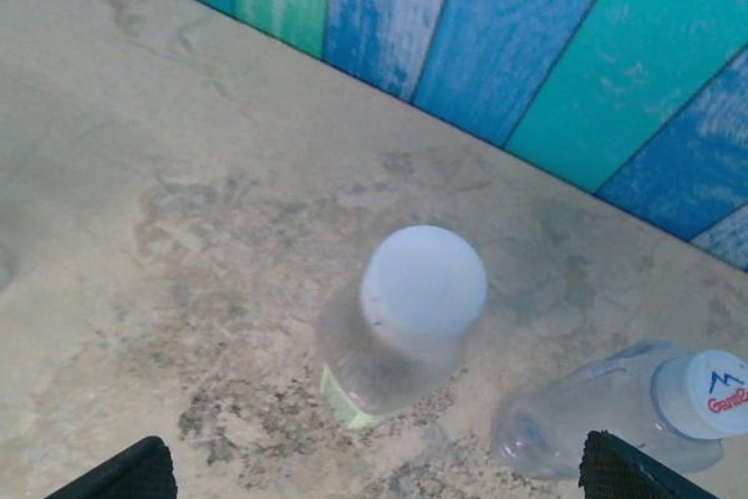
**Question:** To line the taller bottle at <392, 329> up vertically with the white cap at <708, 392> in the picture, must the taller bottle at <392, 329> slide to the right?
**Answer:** yes

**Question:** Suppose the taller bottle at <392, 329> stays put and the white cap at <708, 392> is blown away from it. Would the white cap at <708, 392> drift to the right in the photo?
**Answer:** yes

